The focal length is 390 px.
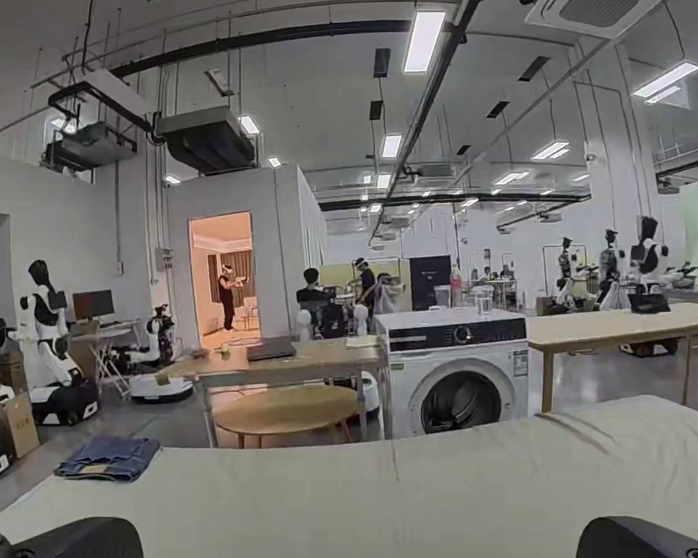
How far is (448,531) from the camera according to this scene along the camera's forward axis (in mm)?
587

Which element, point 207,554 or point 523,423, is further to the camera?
point 523,423

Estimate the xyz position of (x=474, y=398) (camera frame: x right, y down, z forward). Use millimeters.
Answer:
(531, 496, 1536)

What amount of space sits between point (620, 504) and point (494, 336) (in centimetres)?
94.1

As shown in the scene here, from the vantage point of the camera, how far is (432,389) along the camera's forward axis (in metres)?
1.499

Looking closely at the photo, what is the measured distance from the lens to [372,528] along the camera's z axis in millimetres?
624

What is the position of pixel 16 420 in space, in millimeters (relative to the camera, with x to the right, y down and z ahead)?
(-2485, 949, 2071)

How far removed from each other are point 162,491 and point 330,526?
44.2cm

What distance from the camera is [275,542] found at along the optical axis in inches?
23.25

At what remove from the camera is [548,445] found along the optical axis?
0.866 meters

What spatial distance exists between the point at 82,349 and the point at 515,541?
4.561 meters

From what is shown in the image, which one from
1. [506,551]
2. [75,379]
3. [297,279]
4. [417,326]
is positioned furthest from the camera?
[297,279]

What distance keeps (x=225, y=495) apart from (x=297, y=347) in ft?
3.728

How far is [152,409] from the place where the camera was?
10.454 ft

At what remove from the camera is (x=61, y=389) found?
9.198 ft

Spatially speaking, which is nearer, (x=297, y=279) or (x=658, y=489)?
(x=658, y=489)

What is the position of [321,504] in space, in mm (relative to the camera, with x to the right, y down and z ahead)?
(-60, 470, 721)

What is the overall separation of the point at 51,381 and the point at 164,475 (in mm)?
3182

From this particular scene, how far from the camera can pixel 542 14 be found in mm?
2568

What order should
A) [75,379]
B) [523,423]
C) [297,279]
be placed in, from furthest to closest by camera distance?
[297,279] → [75,379] → [523,423]

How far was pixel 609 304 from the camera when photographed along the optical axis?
13.419 ft

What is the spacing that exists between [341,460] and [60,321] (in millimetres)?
3460
